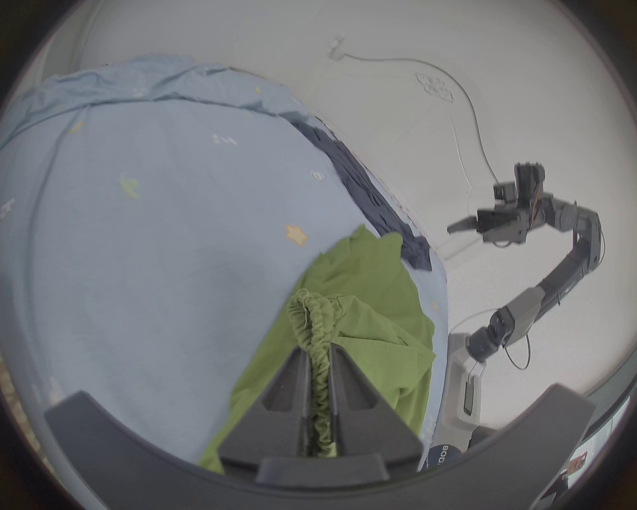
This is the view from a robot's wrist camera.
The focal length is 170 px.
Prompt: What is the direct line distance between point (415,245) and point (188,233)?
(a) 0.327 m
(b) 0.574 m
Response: b

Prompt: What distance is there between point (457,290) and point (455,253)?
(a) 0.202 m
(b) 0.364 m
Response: a

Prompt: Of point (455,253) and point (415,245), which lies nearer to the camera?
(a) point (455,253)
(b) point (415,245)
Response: b

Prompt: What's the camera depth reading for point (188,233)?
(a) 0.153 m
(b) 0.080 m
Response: a

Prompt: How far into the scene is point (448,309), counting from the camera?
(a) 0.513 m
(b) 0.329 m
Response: a

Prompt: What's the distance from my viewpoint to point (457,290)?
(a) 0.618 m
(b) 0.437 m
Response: a

